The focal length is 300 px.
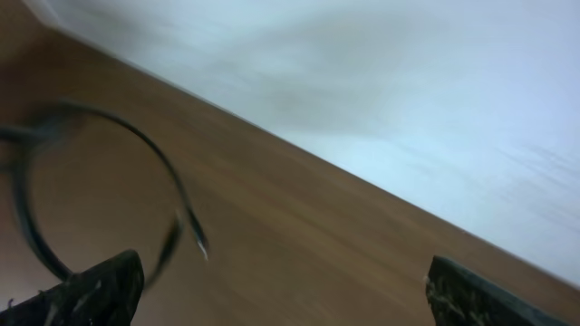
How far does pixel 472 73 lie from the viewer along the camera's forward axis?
260mm

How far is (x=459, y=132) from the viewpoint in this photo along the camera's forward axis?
0.317 m

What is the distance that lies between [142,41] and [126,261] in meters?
0.594

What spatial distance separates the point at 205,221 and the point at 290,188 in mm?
150

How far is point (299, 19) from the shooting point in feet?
1.054

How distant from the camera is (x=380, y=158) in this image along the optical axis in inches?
16.92

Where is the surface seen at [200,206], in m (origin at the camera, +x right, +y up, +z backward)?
(-0.145, -0.073, -0.493)

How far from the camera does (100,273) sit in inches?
2.96

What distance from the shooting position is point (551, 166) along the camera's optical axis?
286 millimetres

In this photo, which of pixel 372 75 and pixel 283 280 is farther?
pixel 283 280

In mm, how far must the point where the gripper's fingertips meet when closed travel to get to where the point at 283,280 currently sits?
358

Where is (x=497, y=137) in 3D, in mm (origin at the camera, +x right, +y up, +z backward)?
(213, 25, -294)

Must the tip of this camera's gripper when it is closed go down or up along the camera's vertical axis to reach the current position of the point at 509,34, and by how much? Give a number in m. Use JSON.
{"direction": "up", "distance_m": 0.132}

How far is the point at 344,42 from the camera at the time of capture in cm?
31.1

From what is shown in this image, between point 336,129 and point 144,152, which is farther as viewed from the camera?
point 144,152

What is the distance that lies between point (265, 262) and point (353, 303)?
5.44 inches

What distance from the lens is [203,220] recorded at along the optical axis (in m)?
0.479

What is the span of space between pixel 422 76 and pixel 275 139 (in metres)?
0.310

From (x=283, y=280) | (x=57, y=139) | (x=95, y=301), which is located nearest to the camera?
(x=95, y=301)

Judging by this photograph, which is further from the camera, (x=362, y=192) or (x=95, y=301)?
(x=362, y=192)

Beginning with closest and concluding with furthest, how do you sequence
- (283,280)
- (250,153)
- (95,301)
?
(95,301), (283,280), (250,153)

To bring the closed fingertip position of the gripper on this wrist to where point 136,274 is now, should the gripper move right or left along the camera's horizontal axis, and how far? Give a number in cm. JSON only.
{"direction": "left", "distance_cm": 4.7}

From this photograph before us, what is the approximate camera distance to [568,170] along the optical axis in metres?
0.280

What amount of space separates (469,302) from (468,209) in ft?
1.295

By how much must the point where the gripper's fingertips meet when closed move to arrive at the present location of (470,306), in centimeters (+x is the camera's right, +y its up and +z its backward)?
(4.6, -0.1, 2.2)

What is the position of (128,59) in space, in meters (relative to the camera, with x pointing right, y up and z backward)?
(-0.367, 0.238, -0.674)

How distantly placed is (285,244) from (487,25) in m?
0.362
